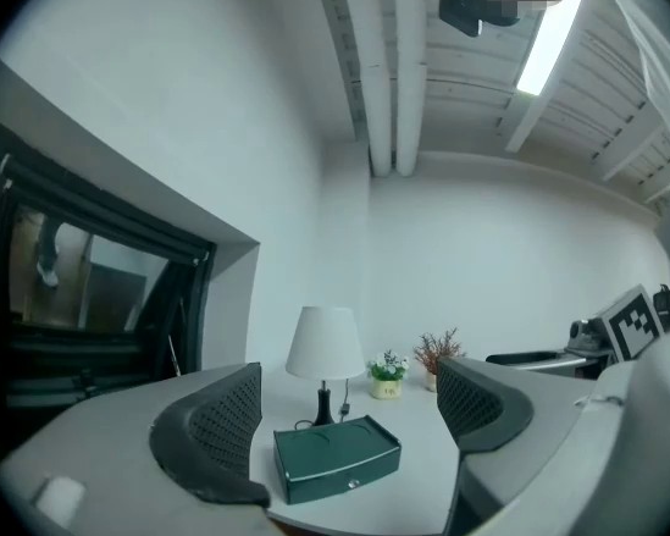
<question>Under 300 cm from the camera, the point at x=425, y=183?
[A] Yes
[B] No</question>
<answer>A</answer>
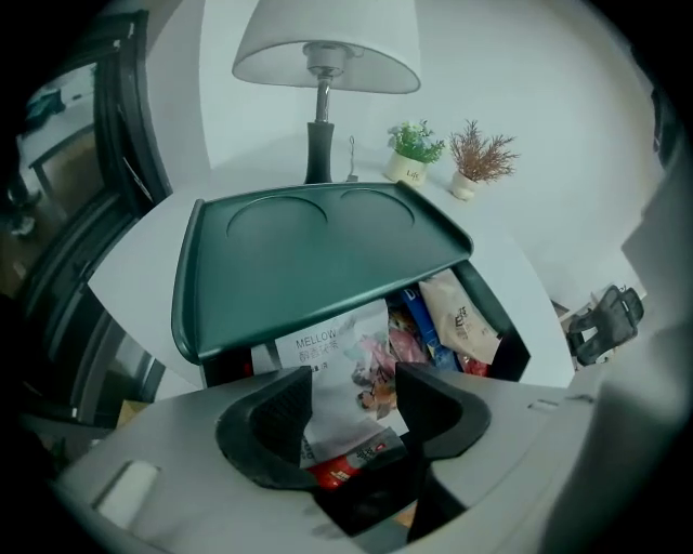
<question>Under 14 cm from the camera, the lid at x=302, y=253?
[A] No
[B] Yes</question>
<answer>B</answer>
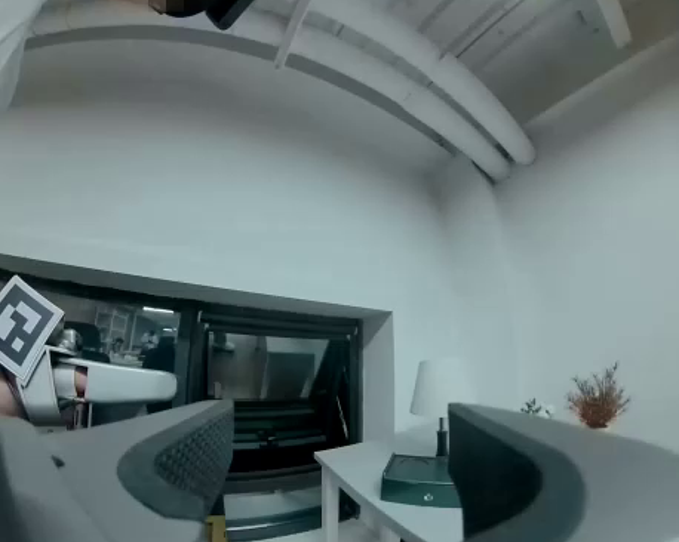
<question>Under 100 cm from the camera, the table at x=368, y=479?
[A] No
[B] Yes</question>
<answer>B</answer>
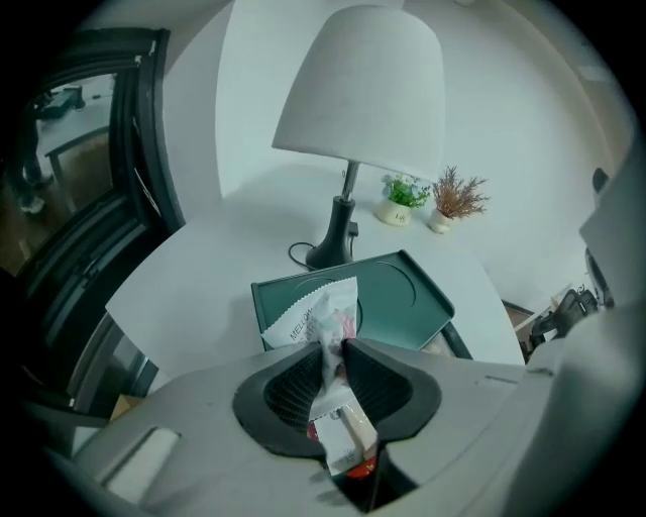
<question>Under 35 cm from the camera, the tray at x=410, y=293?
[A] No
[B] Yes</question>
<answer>B</answer>
